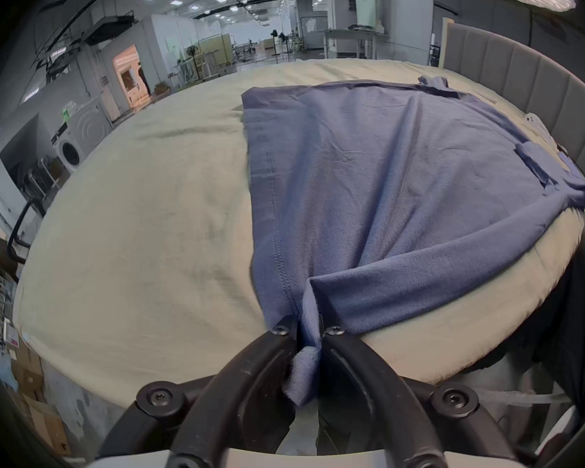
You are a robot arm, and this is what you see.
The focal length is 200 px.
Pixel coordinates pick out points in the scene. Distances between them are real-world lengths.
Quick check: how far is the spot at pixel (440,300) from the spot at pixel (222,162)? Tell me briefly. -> 9.5 inches or so.
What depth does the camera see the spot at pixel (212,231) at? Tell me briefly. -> Roughly 6.1 inches from the viewpoint.
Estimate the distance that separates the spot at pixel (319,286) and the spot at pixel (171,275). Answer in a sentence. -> That's roughly 4.5 inches.
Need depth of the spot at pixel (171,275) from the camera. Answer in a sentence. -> The spot at pixel (171,275) sits about 5.4 inches away.
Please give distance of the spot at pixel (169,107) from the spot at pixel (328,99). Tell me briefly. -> Roughly 22.6 inches.
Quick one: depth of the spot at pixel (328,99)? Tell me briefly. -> Estimated at 10.8 inches.
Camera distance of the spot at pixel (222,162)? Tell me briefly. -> Around 8.2 inches.
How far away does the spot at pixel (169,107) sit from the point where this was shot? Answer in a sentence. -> The camera is 20.0 inches from the spot at pixel (169,107).
